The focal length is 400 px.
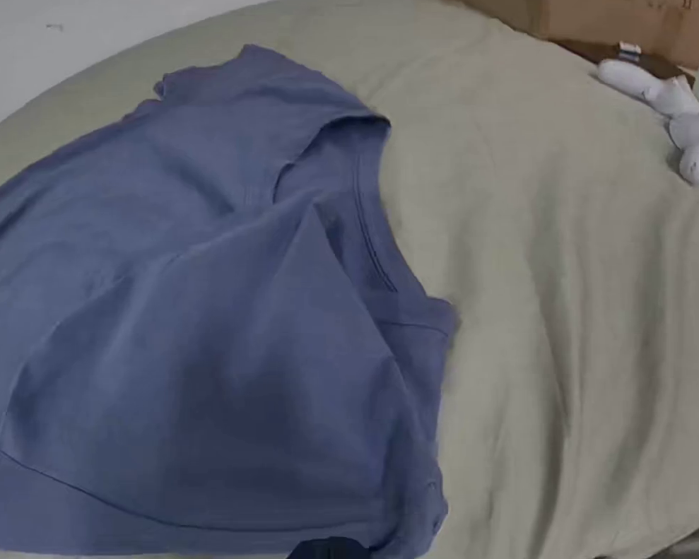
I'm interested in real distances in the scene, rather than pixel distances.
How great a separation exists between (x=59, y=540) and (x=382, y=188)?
0.288 meters

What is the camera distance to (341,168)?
0.283m

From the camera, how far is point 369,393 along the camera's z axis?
16.0cm

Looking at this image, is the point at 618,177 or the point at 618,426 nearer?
the point at 618,426

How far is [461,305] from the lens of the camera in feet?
0.670

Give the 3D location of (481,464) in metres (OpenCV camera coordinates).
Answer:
(0.057, 0.075, 0.150)

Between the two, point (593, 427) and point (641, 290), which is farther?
point (641, 290)

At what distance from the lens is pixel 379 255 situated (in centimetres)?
22.7

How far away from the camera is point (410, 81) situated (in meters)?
0.391

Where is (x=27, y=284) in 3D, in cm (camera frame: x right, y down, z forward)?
(-26.5, -1.2, 26.7)

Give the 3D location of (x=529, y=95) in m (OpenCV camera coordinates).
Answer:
(0.178, -0.193, 0.363)

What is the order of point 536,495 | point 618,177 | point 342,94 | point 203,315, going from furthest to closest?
point 342,94 > point 618,177 > point 203,315 > point 536,495

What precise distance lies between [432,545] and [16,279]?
1.228 ft

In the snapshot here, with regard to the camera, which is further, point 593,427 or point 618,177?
point 618,177

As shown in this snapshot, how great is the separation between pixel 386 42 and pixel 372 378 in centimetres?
49.2

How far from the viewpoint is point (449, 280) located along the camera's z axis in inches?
8.50

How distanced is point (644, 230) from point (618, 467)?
0.548ft

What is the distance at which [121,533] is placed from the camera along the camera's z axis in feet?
0.450

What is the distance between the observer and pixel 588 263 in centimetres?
21.5

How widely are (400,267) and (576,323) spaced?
9.9cm

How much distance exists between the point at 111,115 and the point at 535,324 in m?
0.581

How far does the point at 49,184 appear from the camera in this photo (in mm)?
357

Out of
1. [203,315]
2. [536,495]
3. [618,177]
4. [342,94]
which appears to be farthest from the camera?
[342,94]
